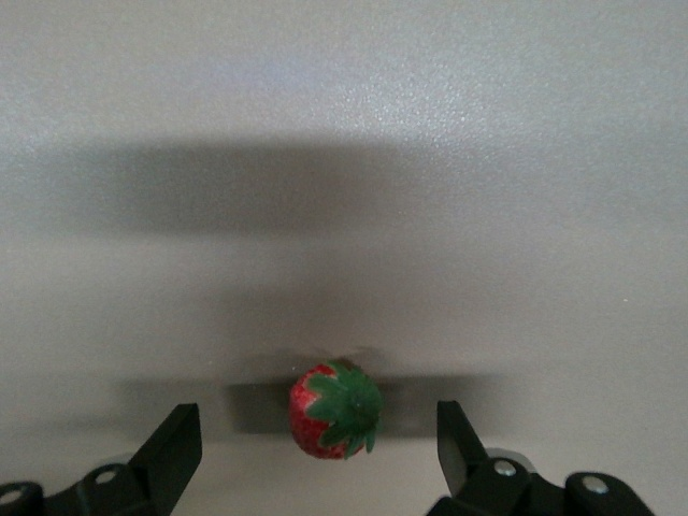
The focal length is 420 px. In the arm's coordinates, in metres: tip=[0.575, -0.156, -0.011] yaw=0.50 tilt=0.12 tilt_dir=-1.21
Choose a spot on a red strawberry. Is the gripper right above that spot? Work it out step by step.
Red strawberry: pixel (335, 402)
Going straight down, the gripper lands at: (319, 411)
Error right in the image ≈ 0.007 m
Error up in the image ≈ 0.017 m
Image right, in the arm's axes = (cos(yaw), sin(yaw)) = (cos(0.50), sin(0.50)) = (0.878, 0.479)
Image up, in the arm's axes = (-sin(yaw), cos(yaw)) = (-0.479, 0.878)
Move = error right × image right + error up × image up = 0.007 × (0.878, 0.479) + 0.017 × (-0.479, 0.878) = (-0.002, 0.018) m
Goal = tip + move = (0.575, -0.156) + (-0.002, 0.018) = (0.573, -0.138) m
Length of the move = √((-0.002)² + 0.018²) = 0.018 m
Lined up (within 0.02 m)? 0.018 < 0.02, so yes
